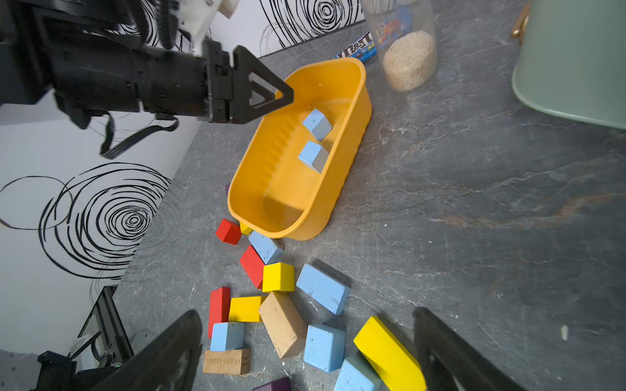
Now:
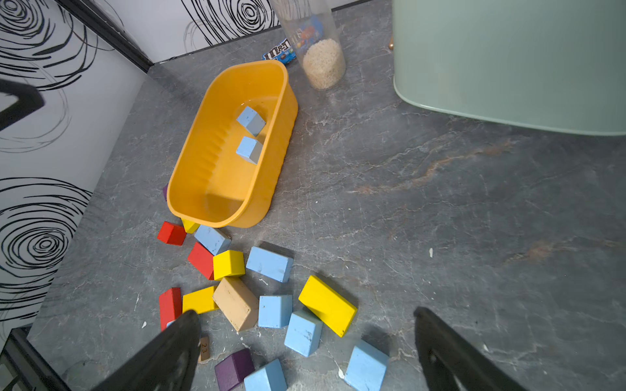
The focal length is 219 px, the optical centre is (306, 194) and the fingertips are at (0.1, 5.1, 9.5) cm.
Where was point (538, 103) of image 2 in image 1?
out of view
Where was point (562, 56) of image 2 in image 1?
out of view
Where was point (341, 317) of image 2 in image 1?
[407, 384]
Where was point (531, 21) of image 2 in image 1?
out of view
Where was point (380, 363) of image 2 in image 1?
out of view
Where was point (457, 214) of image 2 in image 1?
[620, 283]
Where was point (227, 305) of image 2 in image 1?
[272, 324]
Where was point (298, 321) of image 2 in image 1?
[352, 372]
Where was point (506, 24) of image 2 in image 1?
out of view
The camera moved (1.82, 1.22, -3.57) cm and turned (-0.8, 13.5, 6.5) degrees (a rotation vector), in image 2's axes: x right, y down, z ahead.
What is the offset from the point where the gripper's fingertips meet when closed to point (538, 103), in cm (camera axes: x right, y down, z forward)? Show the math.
Same point in image 1: out of view, so can't triangulate
Depth ~ 18.9 cm
Right of the camera ~ 20.1 cm
Down from the camera ~ -7.3 cm
Offset = (right, down, depth) - fingertips = (20.1, -7.3, 18.9) - (0.1, 5.1, 9.5) = (20.0, -12.4, 9.4) cm
Between the fingers? no
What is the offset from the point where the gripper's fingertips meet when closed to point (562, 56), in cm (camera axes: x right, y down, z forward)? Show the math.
Same point in image 1: out of view, so can't triangulate
Depth ~ 15.4 cm
Right of the camera ~ 18.1 cm
Down from the camera ~ -9.1 cm
Offset = (right, down, depth) - fingertips = (18.1, -9.1, 15.4) - (0.1, 5.1, 9.5) = (18.0, -14.2, 5.9) cm
Between the fingers? no
